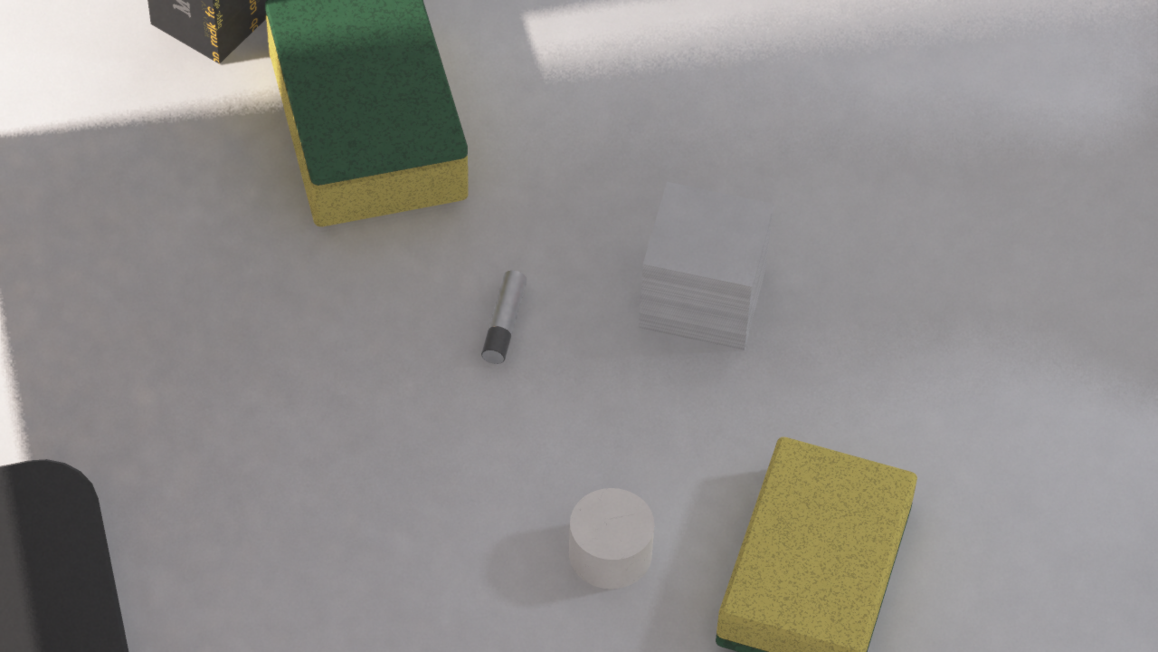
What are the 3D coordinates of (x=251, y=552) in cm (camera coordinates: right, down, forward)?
(-13.5, 9.3, 129.8)

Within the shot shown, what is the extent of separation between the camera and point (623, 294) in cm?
138.0

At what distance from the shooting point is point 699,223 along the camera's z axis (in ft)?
4.41

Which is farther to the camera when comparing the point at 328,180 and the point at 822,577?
the point at 328,180

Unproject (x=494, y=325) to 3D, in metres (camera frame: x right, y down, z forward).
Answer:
(-0.036, 0.000, 1.356)

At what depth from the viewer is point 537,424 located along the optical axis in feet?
4.39

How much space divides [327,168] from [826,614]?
0.30m

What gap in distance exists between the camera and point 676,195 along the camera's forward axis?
1.35 meters

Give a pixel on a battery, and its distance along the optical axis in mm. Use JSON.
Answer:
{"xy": [504, 317], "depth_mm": 1358}

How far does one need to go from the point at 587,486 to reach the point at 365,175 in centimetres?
17.3

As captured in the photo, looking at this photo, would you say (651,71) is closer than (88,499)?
No

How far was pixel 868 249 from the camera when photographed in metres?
1.40

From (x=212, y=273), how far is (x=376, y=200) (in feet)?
0.26

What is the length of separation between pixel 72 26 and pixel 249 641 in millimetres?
343

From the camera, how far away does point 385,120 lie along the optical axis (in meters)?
1.39

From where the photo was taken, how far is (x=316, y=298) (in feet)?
4.51

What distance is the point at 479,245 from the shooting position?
1394mm

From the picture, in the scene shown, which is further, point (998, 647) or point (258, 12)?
point (258, 12)
